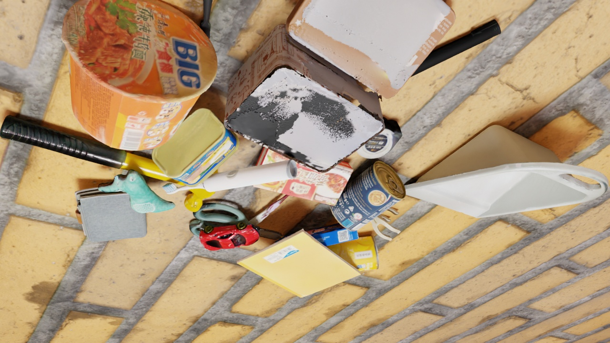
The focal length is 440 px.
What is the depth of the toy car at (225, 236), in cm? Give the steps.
Edge pixels: (199, 239), (259, 234)
Actual span parallel to the image plane ≈ 10.7 cm
Apparent span = √((259 − 199)² + (239 − 234)²) = 60 px
Depth = focal length × actual span / apparent span = 440 × 10.7 / 60 = 78.5 cm
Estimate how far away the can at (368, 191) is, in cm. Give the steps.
Edge pixels: (336, 219), (397, 174)
Actual span parallel to the image plane ≈ 13.0 cm
Apparent span = √((397 − 336)² + (219 − 174)²) = 76 px
Depth = focal length × actual span / apparent span = 440 × 13.0 / 76 = 75.3 cm
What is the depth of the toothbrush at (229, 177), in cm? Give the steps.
Edge pixels: (166, 192), (296, 168)
Actual span parallel to the image plane ≈ 19.0 cm
Apparent span = √((296 − 166)² + (192 − 168)²) = 132 px
Depth = focal length × actual span / apparent span = 440 × 19.0 / 132 = 63.3 cm
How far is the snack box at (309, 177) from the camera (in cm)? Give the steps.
Edge pixels: (256, 164), (348, 181)
Actual span parallel to the image plane ≈ 15.0 cm
Apparent span = √((348 − 256)² + (181 − 164)²) = 94 px
Depth = focal length × actual span / apparent span = 440 × 15.0 / 94 = 70.2 cm
